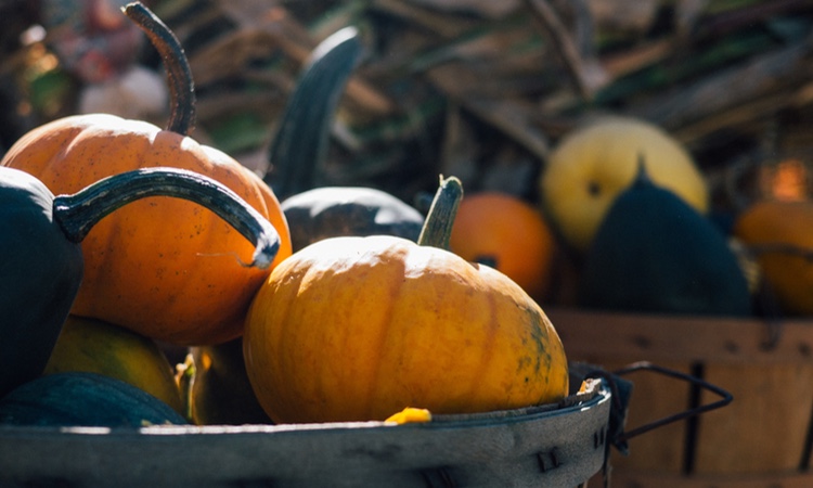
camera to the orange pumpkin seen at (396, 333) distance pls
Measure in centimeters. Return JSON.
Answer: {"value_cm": 59.2}
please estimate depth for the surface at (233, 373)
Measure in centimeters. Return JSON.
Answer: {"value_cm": 72.4}
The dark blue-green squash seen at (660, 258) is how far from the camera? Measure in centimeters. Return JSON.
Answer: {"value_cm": 104.8}
